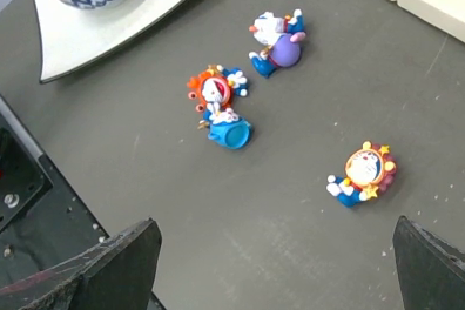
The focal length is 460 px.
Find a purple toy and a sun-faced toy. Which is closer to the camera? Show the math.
Purple toy: pixel (283, 34), depth ≈ 39.1 cm
Sun-faced toy: pixel (370, 168), depth ≈ 30.8 cm
Comparison: 30.8 < 39.1
Closer to the camera: sun-faced toy
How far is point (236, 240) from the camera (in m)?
0.35
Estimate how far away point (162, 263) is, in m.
0.36
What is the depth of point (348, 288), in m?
0.30
